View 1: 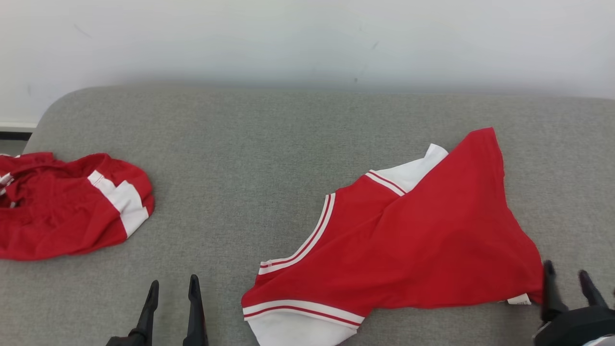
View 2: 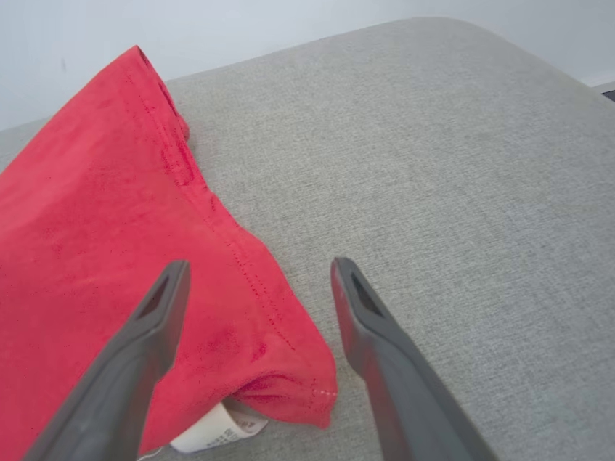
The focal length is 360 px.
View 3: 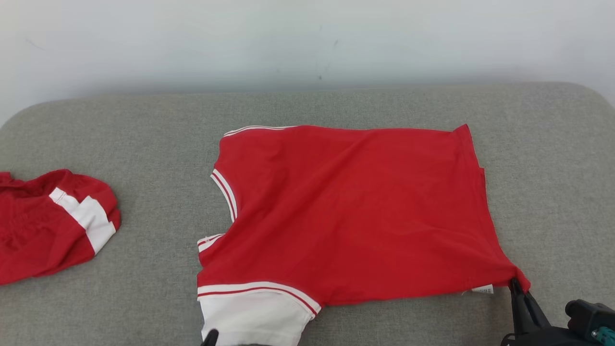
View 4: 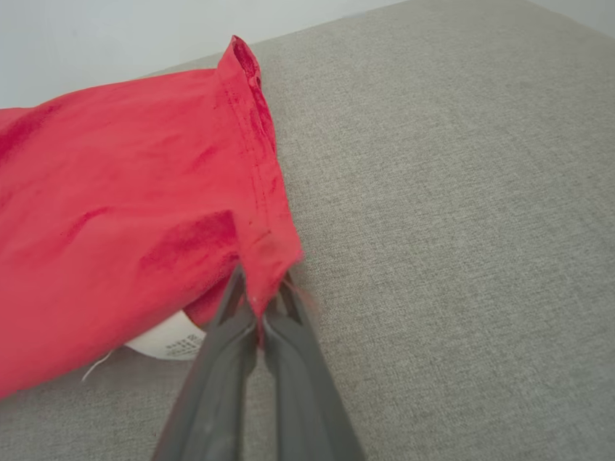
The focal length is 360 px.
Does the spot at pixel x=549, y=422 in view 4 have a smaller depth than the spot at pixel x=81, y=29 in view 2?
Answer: Yes.
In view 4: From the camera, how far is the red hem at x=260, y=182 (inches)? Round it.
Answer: 8 inches.
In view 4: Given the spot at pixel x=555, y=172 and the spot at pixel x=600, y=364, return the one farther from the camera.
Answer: The spot at pixel x=555, y=172.
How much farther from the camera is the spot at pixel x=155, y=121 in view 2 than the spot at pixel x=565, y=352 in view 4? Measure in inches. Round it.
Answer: 4 inches.
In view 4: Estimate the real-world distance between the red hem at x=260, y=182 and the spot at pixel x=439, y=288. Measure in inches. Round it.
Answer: 4 inches.
